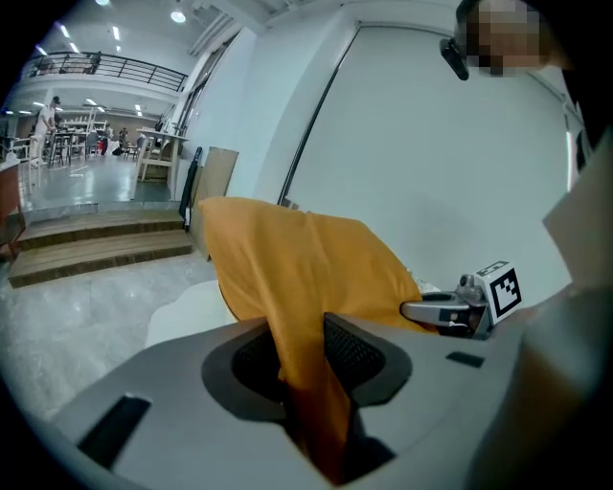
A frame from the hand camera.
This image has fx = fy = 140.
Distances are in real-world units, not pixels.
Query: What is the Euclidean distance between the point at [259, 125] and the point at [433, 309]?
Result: Around 119.8 centimetres.
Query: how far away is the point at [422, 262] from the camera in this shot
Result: Around 61.5 centimetres.
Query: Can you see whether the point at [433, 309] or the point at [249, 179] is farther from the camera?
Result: The point at [249, 179].
